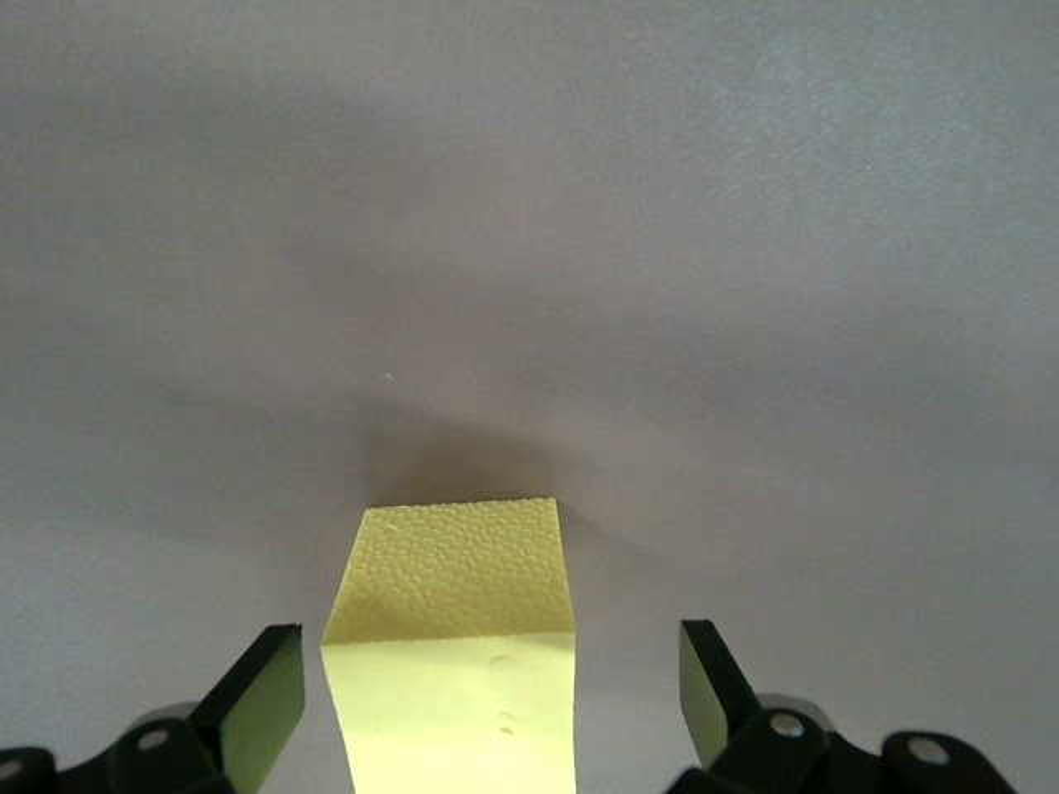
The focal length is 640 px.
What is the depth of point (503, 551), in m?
0.18
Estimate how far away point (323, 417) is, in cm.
19.1
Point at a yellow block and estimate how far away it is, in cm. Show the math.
Position in the image: (450, 627)
Edges: (323, 649), (573, 646)
Apparent span = sqrt((573 - 323)^2 + (649 - 646)^2) = 250 px
Actual span: about 5.7 cm
Distance from the camera = focal length * actual span / apparent span = 640 * 5.7 / 250 = 14.6 cm
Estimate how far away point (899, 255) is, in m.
0.18
